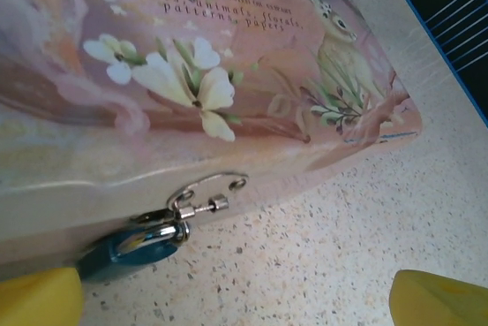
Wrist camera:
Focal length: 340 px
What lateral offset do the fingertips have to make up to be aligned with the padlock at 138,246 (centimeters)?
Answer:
For the padlock at 138,246: 2.7 cm to the left.
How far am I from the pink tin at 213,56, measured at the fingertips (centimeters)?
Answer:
I estimate 6.2 cm.
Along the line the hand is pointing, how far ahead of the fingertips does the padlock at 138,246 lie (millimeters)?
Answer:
Close to 6 mm.
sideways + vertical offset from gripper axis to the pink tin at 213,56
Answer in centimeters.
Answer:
In the gripper's frame, pointing the fingers straight at the pink tin at 213,56 calls for a shift of 0.6 cm to the left and 5.6 cm up.
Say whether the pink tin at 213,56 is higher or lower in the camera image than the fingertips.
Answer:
In the camera image, the pink tin at 213,56 appears higher than the fingertips.
